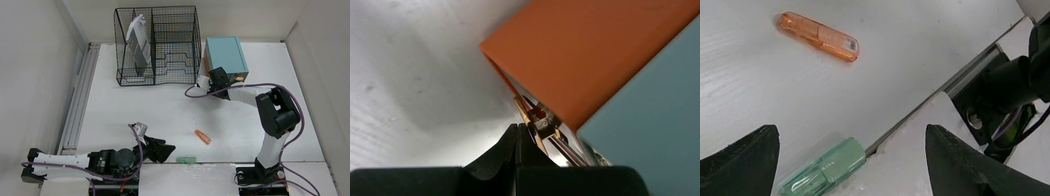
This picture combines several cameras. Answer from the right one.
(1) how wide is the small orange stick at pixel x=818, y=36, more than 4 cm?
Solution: No
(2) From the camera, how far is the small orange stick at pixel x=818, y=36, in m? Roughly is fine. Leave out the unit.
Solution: 0.33
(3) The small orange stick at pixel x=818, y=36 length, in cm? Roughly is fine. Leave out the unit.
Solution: 9
